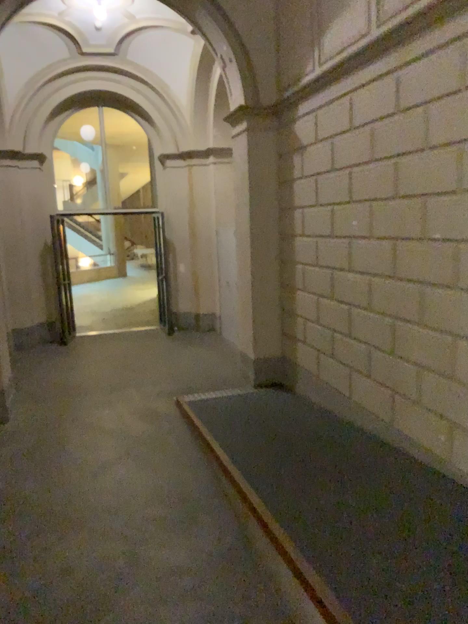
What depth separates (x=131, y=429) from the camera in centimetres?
491

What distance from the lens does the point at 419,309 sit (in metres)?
3.45

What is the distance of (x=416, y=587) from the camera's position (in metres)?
2.21

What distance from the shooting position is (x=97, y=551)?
10.3ft

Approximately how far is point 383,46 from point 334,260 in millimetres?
1738

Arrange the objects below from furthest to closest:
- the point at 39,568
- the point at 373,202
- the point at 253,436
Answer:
the point at 253,436, the point at 373,202, the point at 39,568

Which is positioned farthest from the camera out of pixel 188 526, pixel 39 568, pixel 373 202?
pixel 373 202

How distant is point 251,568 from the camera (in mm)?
2914

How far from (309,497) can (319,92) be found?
3354 mm

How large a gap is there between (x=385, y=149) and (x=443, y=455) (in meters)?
2.11

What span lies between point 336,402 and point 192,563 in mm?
2250

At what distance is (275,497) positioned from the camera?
3148mm

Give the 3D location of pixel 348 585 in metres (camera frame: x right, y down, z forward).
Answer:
(0.49, 1.18, 2.25)

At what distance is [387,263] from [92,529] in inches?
106

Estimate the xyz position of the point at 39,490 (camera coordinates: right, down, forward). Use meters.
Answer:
(-1.44, 1.32, 3.85)

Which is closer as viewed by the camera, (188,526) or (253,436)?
(188,526)

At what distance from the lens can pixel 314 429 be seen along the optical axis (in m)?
4.40

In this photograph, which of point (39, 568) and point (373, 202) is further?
point (373, 202)

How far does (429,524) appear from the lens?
2719 mm

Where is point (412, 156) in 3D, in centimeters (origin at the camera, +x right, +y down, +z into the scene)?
(115, -100, 338)

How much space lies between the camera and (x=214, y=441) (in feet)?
13.3

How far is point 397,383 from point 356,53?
8.10 ft

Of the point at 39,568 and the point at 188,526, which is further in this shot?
the point at 188,526
